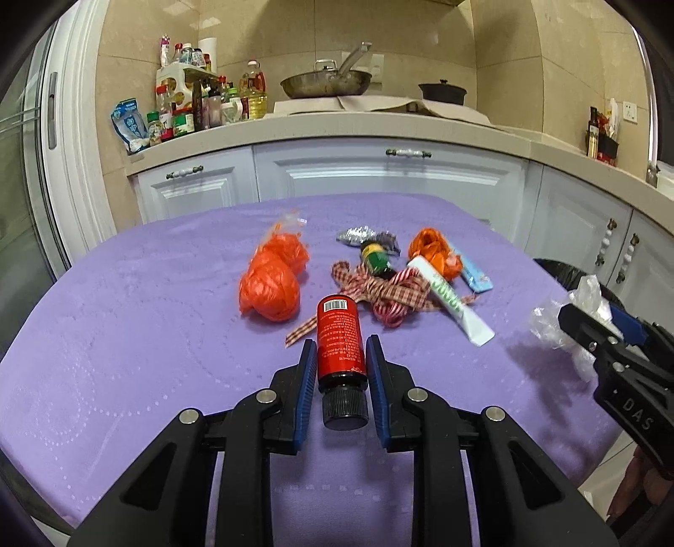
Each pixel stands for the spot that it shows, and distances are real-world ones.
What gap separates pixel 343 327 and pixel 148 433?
14.0 cm

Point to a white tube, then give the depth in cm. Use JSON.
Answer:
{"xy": [448, 298], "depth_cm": 19.1}

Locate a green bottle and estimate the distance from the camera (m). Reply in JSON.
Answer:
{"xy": [375, 256], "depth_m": 0.233}

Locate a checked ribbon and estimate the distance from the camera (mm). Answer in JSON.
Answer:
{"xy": [387, 294], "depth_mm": 180}

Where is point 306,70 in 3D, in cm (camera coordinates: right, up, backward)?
(-15.3, 92.7, -84.1)

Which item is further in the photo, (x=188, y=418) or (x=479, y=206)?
(x=479, y=206)

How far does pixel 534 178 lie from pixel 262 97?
952 mm

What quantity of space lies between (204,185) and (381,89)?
2.849ft

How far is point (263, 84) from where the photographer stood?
696mm

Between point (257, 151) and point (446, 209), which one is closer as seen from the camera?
point (446, 209)

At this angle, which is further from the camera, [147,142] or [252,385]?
[147,142]

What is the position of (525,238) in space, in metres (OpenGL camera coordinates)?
(0.598, 0.143, -0.674)

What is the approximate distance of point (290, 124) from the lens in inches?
20.46

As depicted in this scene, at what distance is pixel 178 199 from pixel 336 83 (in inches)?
22.84

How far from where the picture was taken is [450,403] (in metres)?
0.132

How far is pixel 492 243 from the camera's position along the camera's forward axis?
29.9cm

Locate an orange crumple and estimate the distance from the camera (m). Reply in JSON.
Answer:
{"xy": [434, 248], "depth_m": 0.224}

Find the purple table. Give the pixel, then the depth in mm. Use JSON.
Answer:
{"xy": [126, 336], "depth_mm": 171}

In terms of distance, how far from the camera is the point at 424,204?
1.386ft

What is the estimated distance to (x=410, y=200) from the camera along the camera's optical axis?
1.454ft

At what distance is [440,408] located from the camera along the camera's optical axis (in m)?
0.068

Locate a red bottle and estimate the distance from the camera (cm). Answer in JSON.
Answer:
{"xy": [339, 324], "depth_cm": 12.7}

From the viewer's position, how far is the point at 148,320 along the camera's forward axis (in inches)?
7.50
